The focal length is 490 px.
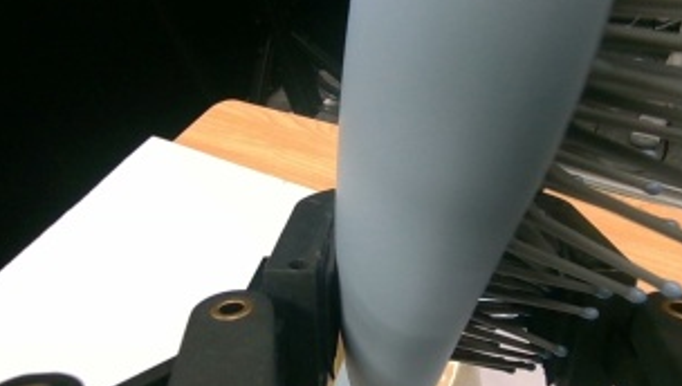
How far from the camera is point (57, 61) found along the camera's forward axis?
1.109 m

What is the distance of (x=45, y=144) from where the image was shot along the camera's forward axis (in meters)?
1.128

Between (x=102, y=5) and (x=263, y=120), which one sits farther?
(x=102, y=5)

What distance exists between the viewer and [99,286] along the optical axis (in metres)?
0.421

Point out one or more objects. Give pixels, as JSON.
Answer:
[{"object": "hairbrush", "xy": [443, 173]}]

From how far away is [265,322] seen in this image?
70 millimetres

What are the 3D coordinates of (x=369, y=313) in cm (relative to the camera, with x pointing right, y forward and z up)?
(0.5, 7.6, -1.9)

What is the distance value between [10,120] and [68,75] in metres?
0.156

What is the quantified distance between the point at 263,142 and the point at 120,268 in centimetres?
18.8

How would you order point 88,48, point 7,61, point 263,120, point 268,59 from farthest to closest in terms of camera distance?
point 268,59 → point 88,48 → point 7,61 → point 263,120

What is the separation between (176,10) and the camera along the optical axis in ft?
4.371

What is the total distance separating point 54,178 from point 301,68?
76.2cm

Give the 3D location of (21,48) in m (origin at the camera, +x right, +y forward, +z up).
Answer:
(-0.630, 1.047, 0.286)

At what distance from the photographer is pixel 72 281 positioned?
0.434 m

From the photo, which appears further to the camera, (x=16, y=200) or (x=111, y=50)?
(x=111, y=50)

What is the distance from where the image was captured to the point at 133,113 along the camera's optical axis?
1.301 metres

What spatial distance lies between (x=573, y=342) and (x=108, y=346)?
1.227 ft

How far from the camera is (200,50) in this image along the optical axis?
142.8 cm
